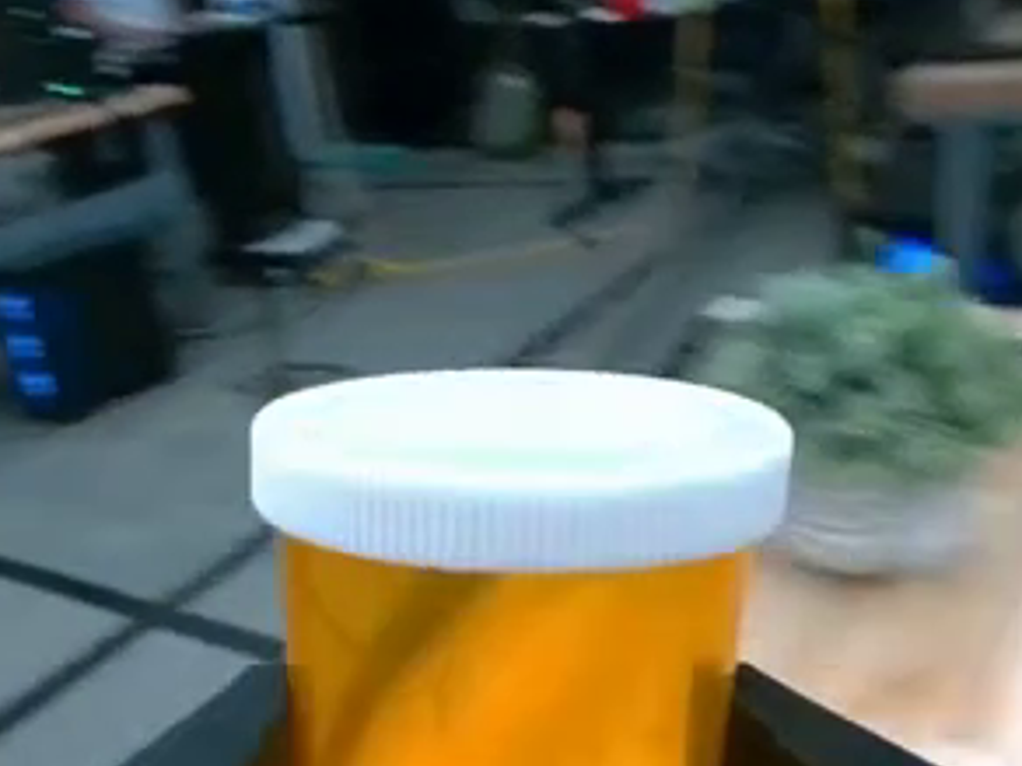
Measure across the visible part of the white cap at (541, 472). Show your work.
Actual span ≈ 4.1 cm
Opposite edges: (253, 472), (789, 472)
Span in the image = 789 - 253 = 536 px
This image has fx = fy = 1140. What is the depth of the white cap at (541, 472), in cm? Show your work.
Distance from the camera = focal length · actual span / span in the image = 1140 · 4.1 / 536 = 8.7 cm
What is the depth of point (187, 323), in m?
4.203
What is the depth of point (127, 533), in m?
2.846
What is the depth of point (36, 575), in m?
2.707
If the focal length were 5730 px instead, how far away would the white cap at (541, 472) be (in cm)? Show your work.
Distance from the camera = focal length · actual span / span in the image = 5730 · 4.1 / 536 = 43.8 cm
